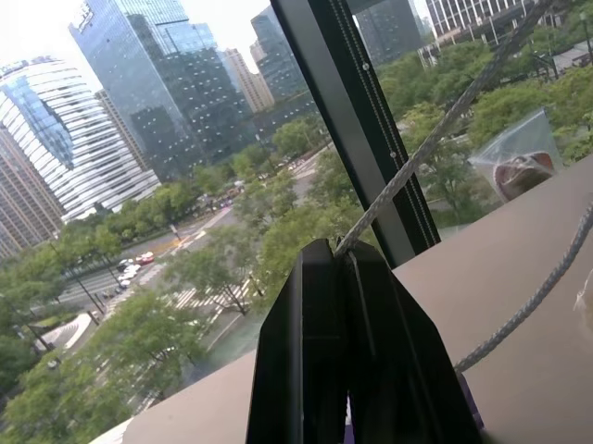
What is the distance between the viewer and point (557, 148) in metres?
0.85

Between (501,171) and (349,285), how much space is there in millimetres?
874

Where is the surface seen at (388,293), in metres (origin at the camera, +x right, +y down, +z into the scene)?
(0.018, 0.014, 0.073)

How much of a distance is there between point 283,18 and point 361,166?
34.4 centimetres

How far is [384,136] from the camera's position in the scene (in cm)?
72.5

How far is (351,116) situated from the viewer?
72.7cm

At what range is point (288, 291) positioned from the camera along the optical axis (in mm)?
74

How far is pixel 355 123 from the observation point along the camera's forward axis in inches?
28.74

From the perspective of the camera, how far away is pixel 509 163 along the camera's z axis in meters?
0.82

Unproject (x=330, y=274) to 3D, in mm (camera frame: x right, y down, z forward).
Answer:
(7, 11, 75)

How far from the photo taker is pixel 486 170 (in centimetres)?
82.6

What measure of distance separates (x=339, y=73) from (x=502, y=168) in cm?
43.2

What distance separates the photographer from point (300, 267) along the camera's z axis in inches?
3.05

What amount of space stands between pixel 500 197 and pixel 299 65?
539 mm

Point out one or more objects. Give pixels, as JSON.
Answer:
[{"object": "white cord", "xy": [435, 129]}]
